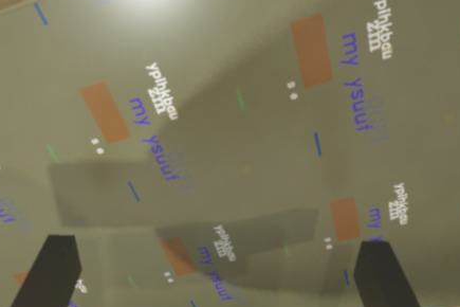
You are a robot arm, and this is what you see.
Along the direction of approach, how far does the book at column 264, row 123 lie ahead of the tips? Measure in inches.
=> 0.7 inches.
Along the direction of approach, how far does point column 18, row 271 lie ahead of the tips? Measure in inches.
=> 0.8 inches.
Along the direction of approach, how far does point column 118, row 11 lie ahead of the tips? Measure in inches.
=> 0.7 inches.
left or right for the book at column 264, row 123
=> Right.
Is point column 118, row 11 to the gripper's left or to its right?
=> Left.
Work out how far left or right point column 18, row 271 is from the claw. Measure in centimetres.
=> 6.8 centimetres to the left.
